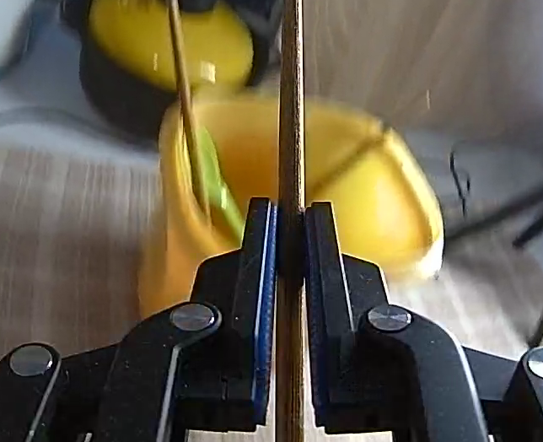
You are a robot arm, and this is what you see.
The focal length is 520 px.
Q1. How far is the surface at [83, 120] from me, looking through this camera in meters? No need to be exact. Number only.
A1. 0.41

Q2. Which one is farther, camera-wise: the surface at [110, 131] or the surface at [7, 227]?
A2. surface at [110, 131]

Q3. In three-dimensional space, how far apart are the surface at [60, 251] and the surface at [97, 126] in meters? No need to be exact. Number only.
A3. 0.13

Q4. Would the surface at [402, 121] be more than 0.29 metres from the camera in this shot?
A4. yes

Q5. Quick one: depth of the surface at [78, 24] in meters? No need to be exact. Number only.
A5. 0.36

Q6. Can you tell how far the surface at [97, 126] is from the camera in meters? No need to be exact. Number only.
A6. 0.41

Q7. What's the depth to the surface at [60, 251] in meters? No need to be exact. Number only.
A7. 0.33

